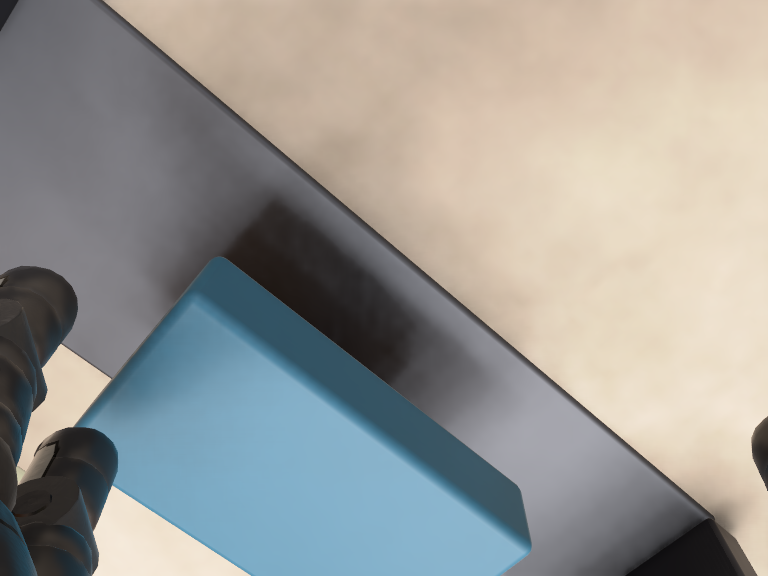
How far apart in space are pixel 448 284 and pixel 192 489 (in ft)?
0.31

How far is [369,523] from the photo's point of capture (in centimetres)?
17.2

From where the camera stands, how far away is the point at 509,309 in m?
0.21

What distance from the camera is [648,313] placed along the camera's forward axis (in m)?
0.21

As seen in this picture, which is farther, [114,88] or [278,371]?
[114,88]

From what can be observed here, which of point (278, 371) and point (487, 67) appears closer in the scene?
point (278, 371)

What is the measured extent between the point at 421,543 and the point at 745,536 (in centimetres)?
14.3

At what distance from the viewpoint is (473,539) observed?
17.3 centimetres

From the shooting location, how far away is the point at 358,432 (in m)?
0.16

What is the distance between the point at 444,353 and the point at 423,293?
2.2 cm

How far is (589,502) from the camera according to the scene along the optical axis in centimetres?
24.0

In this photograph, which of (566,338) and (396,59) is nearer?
(396,59)

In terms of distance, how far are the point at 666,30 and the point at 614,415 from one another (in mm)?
121

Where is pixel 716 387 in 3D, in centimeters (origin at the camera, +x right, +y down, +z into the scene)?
(10.9, 3.3, 22.2)

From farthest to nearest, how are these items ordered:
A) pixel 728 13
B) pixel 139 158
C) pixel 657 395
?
pixel 657 395 → pixel 139 158 → pixel 728 13

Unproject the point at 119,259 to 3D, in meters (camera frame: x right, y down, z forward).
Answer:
(-0.082, -0.009, 0.211)

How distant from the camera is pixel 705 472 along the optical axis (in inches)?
9.25

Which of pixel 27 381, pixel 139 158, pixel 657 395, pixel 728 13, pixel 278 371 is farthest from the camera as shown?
pixel 657 395

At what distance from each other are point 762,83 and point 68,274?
0.692 feet

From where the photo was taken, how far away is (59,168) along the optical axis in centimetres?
20.0

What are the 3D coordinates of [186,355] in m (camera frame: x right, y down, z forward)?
(-0.045, 0.015, 0.155)

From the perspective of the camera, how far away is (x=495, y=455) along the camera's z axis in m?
0.23
